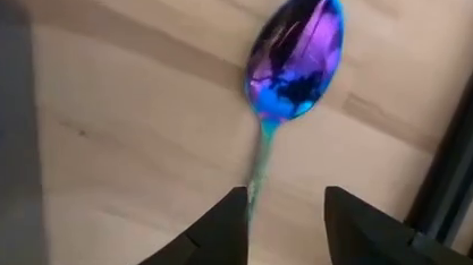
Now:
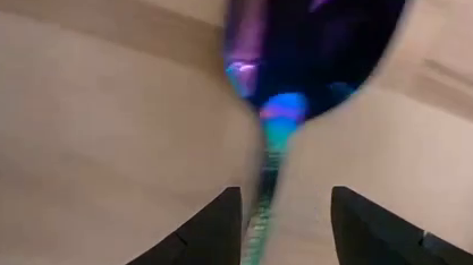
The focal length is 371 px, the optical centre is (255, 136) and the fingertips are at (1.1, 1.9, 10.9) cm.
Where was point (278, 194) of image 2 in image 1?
[267, 164]
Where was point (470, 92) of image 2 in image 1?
[374, 112]
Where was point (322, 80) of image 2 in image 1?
[297, 100]
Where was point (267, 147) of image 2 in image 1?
[262, 136]
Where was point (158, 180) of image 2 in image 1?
[197, 152]
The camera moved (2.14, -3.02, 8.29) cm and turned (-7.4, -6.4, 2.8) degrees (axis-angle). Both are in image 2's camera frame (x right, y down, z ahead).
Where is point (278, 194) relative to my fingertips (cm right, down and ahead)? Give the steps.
In image 1: (267, 164)
Lens distortion: small
With the camera's turn undone = (267, 164) rotated by (7.4, 6.4, -2.8) degrees = (309, 114)
Parallax in y = 114 - 194 = -80 px
Pixels from centre = 114 - 136 = -22 px
Depth = (focal length * move down - pixels from centre * move ahead) / parallax = (371 * (-3.02) - (-22) * 8.29) / (-80) = (-1120.42 - (-182.38)) / (-80) = -938.04 / (-80) = 11.7 cm
Right of the camera = (x - centre x) * depth / focal length = (278 - 255) * 11.7 / 371 = 0.7 cm
Down from the camera = (y - centre y) * depth / focal length = (194 - 136) * 11.7 / 371 = 1.8 cm
Offset = (right, down, depth) - fingertips = (0.7, 1.8, 11.7) - (1.1, 1.9, 10.9) = (-0.4, -0.1, 0.8) cm
Between the fingers? maybe
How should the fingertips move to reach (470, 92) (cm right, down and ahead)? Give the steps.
In image 1: (374, 112)
Lens distortion: small
With the camera's turn undone = (374, 112) rotated by (7.4, 6.4, -2.8) degrees = (422, 54)
Parallax in x = 422 - 470 = -48 px
Pixels from centre = 422 - 255 = 167 px
Depth = (focal length * move right - pixels from centre * move ahead) / parallax = (371 * 2.14 - 167 * 8.29) / (-48) = (793.94 - 1384.43) / (-48) = -590.49 / (-48) = 12.3 cm
Right of the camera = (x - centre x) * depth / focal length = (470 - 255) * 12.3 / 371 = 7.1 cm
Down from the camera = (y - centre y) * depth / focal length = (92 - 136) * 12.3 / 371 = -1.5 cm
Offset = (right, down, depth) - fingertips = (7.1, -1.5, 12.3) - (1.1, 1.9, 10.9) = (6.0, -3.4, 1.4) cm
Between the fingers? no
